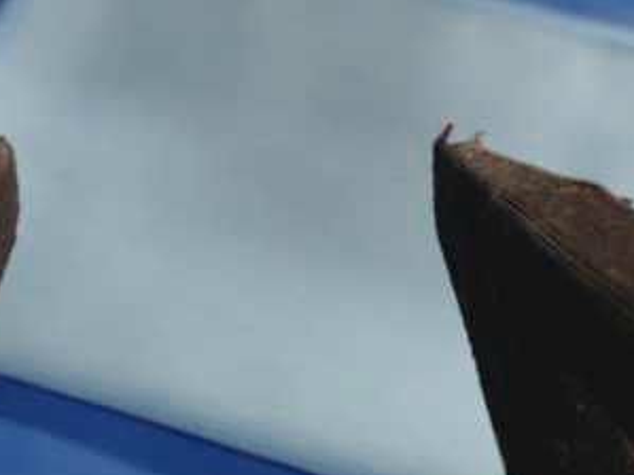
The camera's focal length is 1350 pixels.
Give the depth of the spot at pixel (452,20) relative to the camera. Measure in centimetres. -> Looks like 37.7 centimetres.
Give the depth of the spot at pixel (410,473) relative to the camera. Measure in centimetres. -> Looks like 30.4 centimetres.
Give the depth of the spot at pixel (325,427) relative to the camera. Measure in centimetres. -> Looks like 31.0 centimetres.
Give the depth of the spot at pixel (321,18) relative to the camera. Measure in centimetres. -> Looks like 37.6 centimetres.
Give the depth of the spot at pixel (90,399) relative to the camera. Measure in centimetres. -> Looks like 30.9 centimetres.
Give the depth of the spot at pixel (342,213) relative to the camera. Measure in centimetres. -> Looks like 34.1 centimetres.
